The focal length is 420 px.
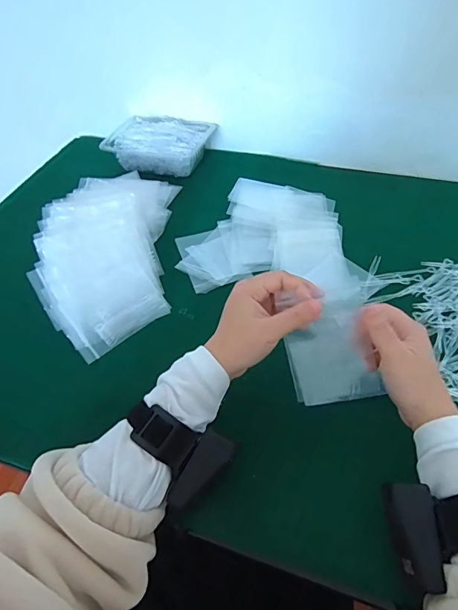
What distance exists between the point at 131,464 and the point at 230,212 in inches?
15.99

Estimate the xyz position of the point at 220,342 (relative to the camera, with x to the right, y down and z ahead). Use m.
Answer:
(-0.008, 0.035, 0.383)

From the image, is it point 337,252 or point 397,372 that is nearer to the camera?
point 397,372

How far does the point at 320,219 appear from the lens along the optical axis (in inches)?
23.68

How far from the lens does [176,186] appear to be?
2.304ft

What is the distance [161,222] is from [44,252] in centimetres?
17.1

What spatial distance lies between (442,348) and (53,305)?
45.2 cm

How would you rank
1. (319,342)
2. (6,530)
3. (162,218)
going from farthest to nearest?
(162,218), (319,342), (6,530)

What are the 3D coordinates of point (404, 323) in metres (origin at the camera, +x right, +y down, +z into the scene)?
(0.159, 0.017, 0.370)

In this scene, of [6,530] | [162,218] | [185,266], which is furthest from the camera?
[162,218]

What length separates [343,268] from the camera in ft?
1.79

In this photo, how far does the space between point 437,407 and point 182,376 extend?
0.22m

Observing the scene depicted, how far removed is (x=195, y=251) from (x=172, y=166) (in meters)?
0.21

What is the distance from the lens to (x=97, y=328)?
0.50 meters

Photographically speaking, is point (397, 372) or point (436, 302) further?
point (436, 302)

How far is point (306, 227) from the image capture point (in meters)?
0.59

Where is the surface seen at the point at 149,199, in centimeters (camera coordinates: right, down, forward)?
(-11.8, -15.9, 62.8)

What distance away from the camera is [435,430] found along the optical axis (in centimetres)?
33.1

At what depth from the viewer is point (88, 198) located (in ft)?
2.03

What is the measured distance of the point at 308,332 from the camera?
0.48 meters

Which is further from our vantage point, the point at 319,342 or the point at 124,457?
the point at 319,342

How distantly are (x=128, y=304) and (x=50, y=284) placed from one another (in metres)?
0.10

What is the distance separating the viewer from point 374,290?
0.52m
